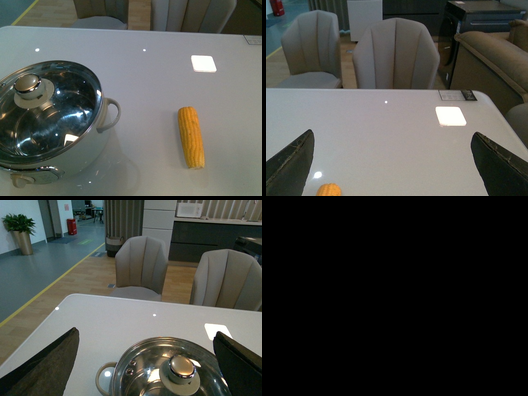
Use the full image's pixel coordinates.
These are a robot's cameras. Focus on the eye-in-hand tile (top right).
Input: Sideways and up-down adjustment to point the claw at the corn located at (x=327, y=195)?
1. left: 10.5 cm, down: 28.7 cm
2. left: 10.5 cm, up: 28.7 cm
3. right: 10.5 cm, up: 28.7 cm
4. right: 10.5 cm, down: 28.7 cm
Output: 1. left: 10.5 cm, down: 28.7 cm
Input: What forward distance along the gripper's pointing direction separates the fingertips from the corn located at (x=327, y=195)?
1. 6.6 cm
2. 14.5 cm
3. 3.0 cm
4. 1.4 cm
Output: 2. 14.5 cm
